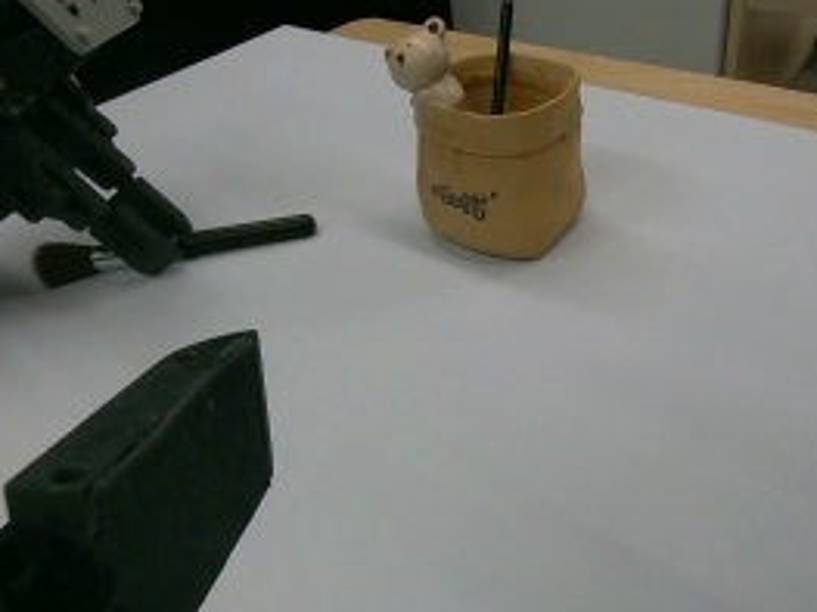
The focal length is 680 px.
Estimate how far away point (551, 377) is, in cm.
27.2
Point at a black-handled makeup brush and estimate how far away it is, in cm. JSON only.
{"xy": [66, 262], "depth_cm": 35.4}
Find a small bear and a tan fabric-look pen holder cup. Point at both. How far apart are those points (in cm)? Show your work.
Small bear: at (417, 54), depth ≈ 28.8 cm
Tan fabric-look pen holder cup: at (501, 175), depth ≈ 29.9 cm
Gap across the image ≈ 6.1 cm
Depth gap = 29.9 - 28.8 = 1.1 cm
Straight-line distance = √(gap across the image² + depth gap²) = √(6.1² + 1.1²) = 6.2 cm
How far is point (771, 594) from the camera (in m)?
0.197
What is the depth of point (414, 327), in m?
0.304
